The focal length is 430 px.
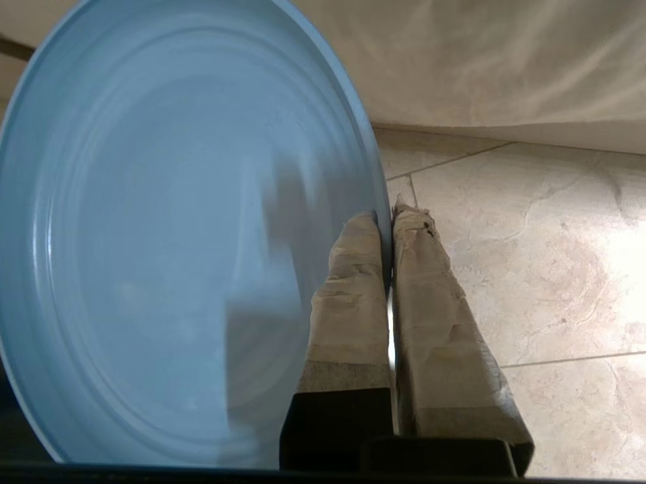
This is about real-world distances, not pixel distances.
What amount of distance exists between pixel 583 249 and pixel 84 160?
2.021 feet

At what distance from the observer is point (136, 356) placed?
0.666 feet

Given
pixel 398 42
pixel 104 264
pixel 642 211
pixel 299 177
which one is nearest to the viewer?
pixel 299 177

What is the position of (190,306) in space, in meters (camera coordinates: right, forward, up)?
(-0.059, 0.197, -0.029)

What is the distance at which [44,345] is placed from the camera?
0.676 feet

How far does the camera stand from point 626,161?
1.837ft

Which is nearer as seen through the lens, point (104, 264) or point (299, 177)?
point (299, 177)

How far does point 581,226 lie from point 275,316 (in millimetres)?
565

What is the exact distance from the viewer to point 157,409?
19.7 centimetres

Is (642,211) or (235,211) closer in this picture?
(235,211)

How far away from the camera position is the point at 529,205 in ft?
2.042

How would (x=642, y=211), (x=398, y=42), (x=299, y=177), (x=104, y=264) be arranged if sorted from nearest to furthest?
(x=299, y=177) → (x=104, y=264) → (x=398, y=42) → (x=642, y=211)

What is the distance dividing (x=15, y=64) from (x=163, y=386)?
535 mm

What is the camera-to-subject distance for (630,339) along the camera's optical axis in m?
0.566

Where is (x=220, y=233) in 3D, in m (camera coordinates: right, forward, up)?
(-0.044, 0.189, 0.004)

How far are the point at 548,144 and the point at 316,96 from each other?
0.559m

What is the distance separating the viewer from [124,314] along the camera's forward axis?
206mm

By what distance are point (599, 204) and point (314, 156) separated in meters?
0.569

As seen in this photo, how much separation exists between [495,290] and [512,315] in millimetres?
44

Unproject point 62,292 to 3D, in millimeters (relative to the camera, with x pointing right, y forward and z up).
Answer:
(-122, 212, -24)

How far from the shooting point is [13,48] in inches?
20.42

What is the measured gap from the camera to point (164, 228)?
199 millimetres
